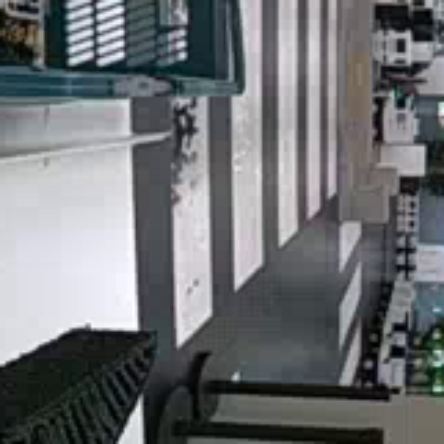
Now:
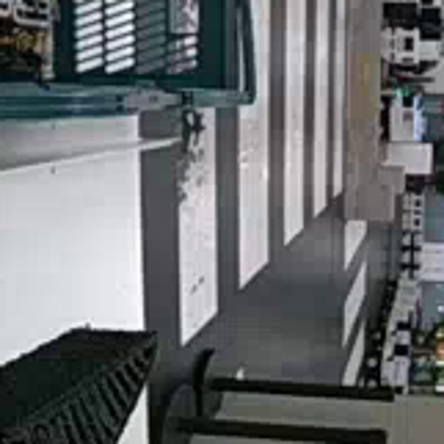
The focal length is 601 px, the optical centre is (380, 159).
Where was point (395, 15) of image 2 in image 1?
[387, 17]
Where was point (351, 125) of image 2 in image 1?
[344, 126]
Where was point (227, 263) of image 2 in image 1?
[222, 263]
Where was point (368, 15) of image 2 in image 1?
[359, 16]
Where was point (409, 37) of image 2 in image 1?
[401, 38]
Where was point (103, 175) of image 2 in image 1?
[96, 169]
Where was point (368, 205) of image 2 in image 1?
[362, 206]
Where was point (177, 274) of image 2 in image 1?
[172, 274]
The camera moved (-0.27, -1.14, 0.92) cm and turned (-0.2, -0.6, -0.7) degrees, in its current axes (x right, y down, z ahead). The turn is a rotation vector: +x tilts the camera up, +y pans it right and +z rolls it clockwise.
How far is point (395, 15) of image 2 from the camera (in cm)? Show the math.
Match in image 1: (387, 17)
Lens distortion: small
Corrected for the turn = (387, 17) rotated by (0.2, 0.6, 0.7) degrees = (395, 15)
Parallax in x = 395 - 395 = 0 px, too small to triangulate
Estimated depth: about 919.7 cm
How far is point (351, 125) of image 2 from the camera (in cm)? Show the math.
Match in image 1: (344, 126)
Lens distortion: small
Corrected for the turn = (344, 126) rotated by (0.2, 0.6, 0.7) degrees = (351, 124)
Parallax in y = 124 - 125 = -1 px, too small to triangulate
Estimated depth: about 691.9 cm
